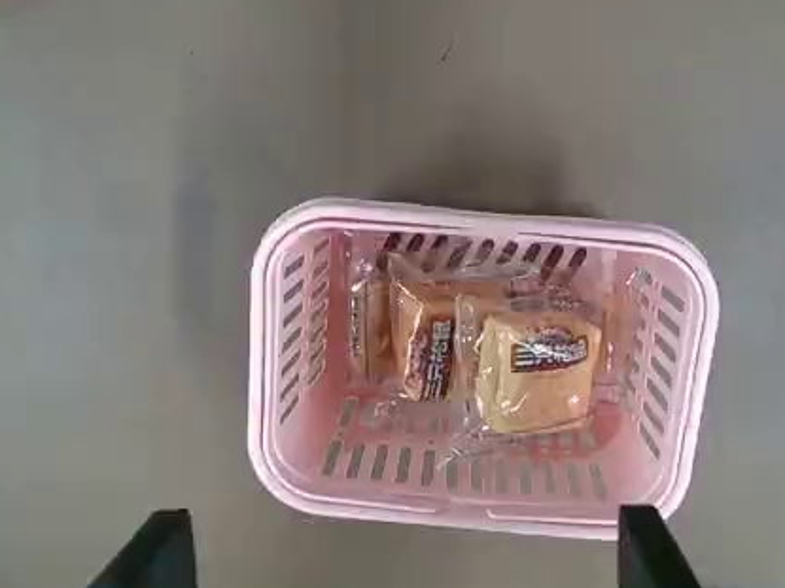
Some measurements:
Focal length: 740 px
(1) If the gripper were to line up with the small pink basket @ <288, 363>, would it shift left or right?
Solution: The answer is left.
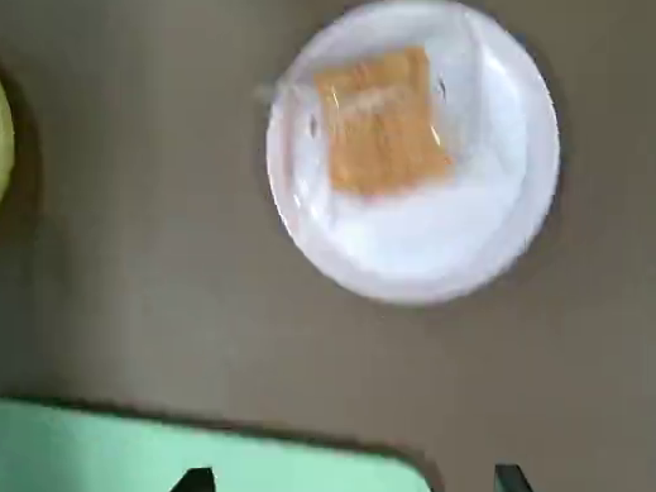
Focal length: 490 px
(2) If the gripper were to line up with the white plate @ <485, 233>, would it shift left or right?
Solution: The answer is right.
